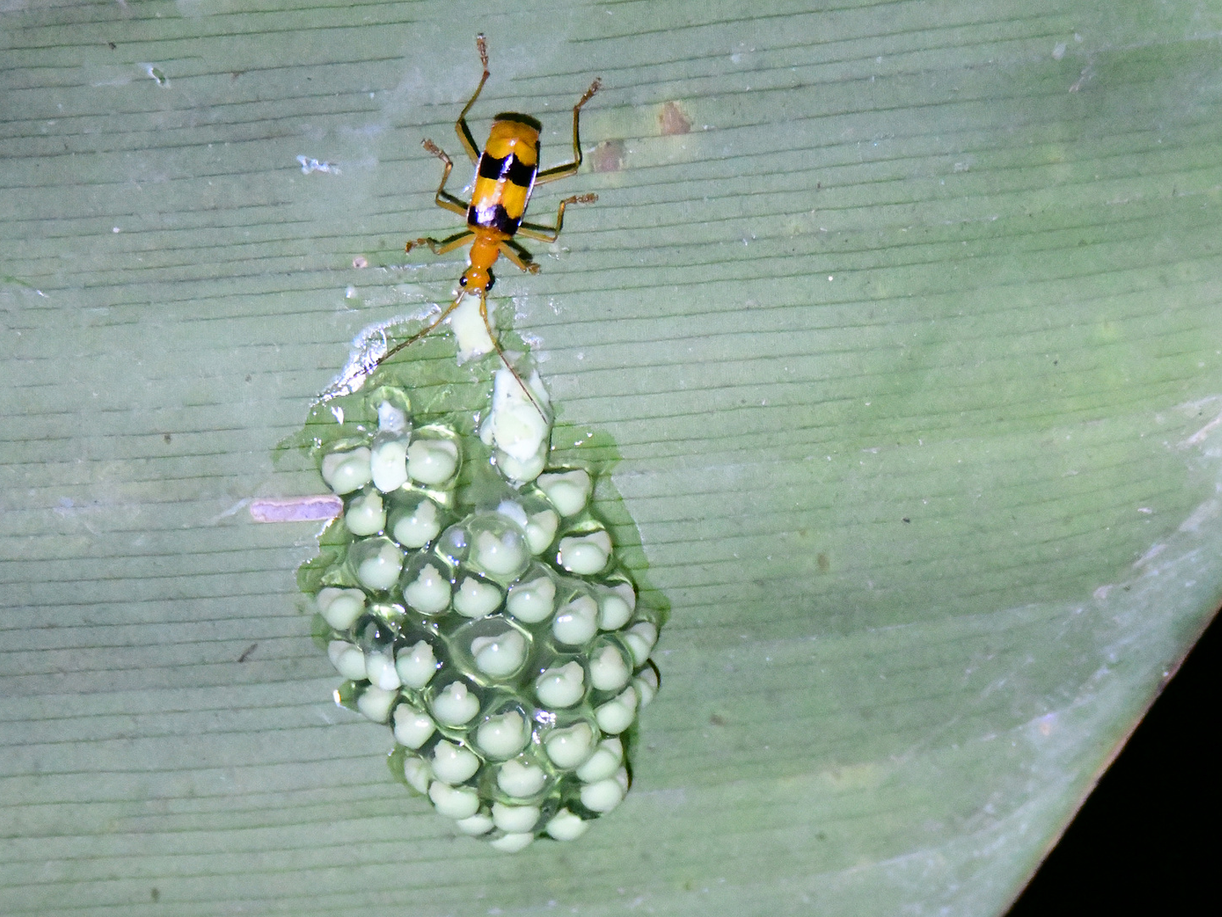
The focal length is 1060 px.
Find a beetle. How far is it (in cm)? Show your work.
Pixel: (498, 199)
Edges: (387, 358), (594, 80)
Apparent size = sqrt((594 - 387)**2 + (358 - 80)**2) = 347 px
Physical size ~ 1.9 cm
Depth = focal length * physical size / apparent size = 1060 * 1.9 / 347 = 5.8 cm
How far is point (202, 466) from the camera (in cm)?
6.1
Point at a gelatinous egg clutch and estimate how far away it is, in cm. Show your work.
Pixel: (485, 619)
Edges: (395, 388), (562, 836)
Apparent size = sqrt((562 - 395)**2 + (836 - 388)**2) = 478 px
Physical size ~ 2.6 cm
Depth = focal length * physical size / apparent size = 1060 * 2.6 / 478 = 5.8 cm
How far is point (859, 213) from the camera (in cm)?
6.0
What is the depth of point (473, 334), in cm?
6.2
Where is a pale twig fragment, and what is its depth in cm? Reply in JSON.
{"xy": [296, 508], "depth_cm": 6.2}
